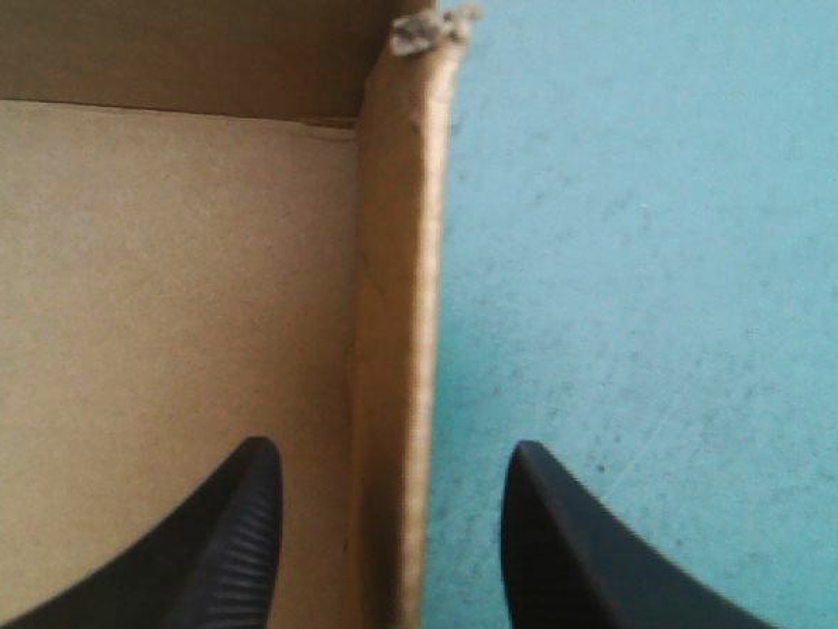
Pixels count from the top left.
In the wrist camera image, the vertical offset of the box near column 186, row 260 from the gripper's pointing line is 1.8cm up.
The sideways correction needed to align the end effector with the box is 5.5cm to the left.
The remaining forward travel before the fingers are even with the box is 7.7cm.
